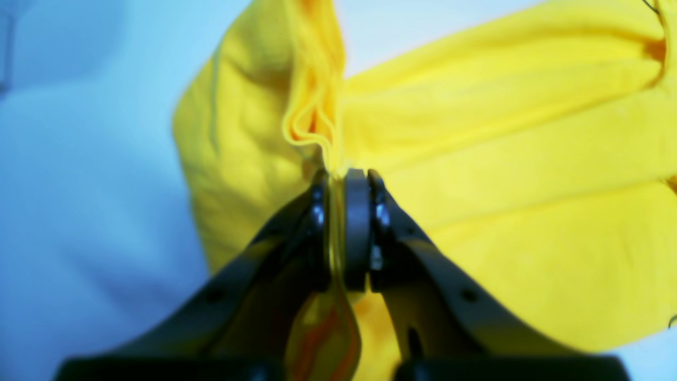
* **camera range to point (64, 305) (cm):** 23.6
* **point (99, 325) depth estimate (cm):** 22.6
* **camera-to-point (91, 237) distance (cm):** 23.0
* **est. distance point (107, 188) to point (64, 305) (cm):** 10.7
